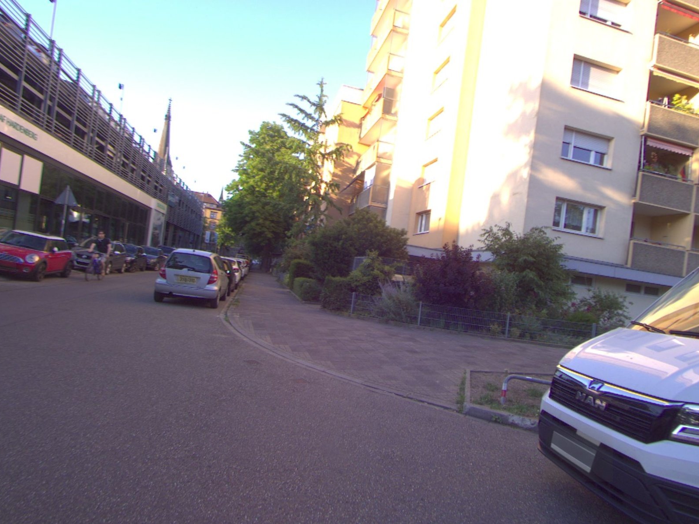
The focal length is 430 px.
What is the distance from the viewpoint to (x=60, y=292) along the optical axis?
12232 mm

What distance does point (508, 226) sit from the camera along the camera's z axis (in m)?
17.5

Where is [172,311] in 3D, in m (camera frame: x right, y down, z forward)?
(-4.57, 1.23, 11.36)

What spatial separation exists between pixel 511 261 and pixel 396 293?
4.59 metres

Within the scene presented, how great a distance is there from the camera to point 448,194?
2173cm

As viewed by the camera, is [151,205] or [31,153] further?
[151,205]

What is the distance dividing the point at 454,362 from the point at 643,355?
17.6 ft

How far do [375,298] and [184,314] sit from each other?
6107mm

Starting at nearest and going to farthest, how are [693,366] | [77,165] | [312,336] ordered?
[693,366]
[312,336]
[77,165]

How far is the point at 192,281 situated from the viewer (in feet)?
40.5

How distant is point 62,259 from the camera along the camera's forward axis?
1571 centimetres

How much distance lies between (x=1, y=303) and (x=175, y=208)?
47551mm

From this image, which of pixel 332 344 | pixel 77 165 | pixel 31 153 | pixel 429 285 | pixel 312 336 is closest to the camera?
pixel 332 344

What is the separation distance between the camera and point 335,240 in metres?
17.9

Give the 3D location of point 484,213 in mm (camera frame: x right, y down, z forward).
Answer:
(6213, -2148, 19573)

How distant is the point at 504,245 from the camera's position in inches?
590

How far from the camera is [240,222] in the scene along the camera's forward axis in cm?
4902

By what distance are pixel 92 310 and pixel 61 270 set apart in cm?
780

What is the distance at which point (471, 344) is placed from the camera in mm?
10708

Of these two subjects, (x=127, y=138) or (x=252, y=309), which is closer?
(x=252, y=309)

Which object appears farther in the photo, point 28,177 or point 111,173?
point 111,173

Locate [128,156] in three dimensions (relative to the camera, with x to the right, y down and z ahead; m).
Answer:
(-17.86, -8.22, 36.04)

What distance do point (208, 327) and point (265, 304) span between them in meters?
6.07
